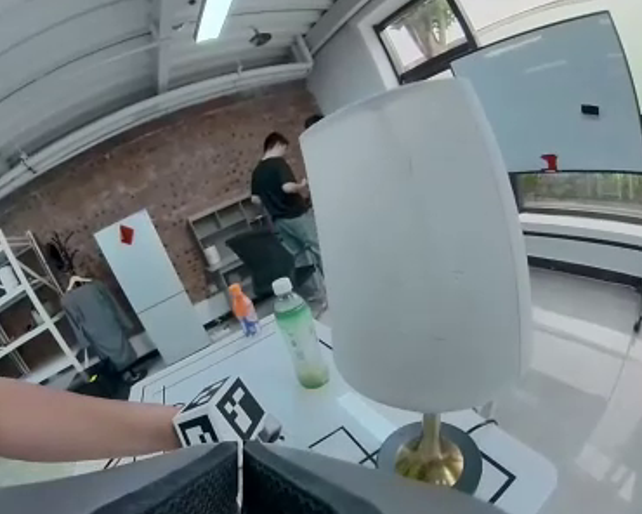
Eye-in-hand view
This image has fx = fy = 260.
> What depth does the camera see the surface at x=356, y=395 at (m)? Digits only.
0.44
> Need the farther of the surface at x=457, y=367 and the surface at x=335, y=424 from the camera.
surface at x=335, y=424
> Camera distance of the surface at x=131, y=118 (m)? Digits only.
2.13
